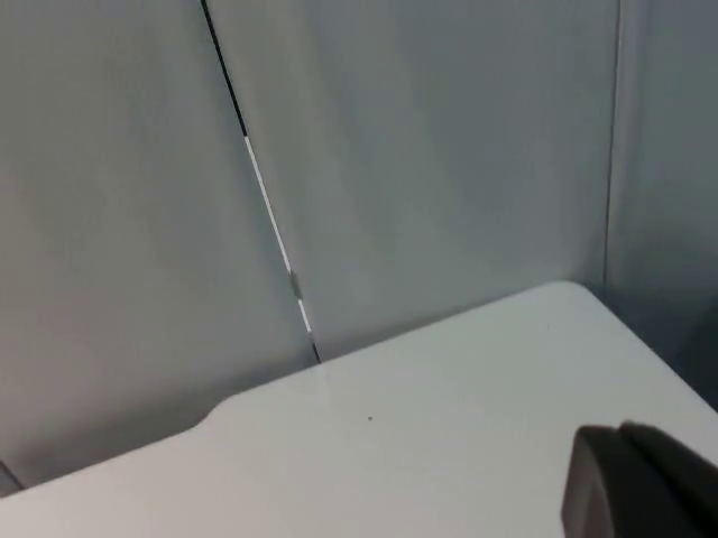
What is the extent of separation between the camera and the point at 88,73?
0.61 meters

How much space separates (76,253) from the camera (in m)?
0.71

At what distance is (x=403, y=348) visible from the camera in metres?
0.86

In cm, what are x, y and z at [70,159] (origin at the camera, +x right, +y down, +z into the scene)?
(-27.2, -12.2, 65.2)

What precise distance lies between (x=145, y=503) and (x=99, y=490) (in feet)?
0.21

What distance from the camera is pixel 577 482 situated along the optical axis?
116mm

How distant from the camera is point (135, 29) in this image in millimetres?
600

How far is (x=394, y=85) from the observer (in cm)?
69.1

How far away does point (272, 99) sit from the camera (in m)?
0.67

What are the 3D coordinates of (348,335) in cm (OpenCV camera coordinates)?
(-1.2, 6.1, 87.9)

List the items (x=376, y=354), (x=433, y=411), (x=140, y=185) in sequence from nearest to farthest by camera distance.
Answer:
(x=140, y=185) < (x=433, y=411) < (x=376, y=354)

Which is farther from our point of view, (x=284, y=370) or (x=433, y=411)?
(x=284, y=370)

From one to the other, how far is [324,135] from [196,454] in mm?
387

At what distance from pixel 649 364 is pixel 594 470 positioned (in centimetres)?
72.5

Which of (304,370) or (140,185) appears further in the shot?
(304,370)

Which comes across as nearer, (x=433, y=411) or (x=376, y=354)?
(x=433, y=411)

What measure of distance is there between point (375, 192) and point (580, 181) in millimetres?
256

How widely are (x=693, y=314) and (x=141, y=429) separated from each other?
2.625ft

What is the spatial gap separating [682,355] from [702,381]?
0.09 metres

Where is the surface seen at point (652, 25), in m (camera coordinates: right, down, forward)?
(0.308, -0.276, 0.723)

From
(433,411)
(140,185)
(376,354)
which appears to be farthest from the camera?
(376,354)

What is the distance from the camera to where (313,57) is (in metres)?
0.65

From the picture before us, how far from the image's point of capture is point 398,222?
0.79 meters
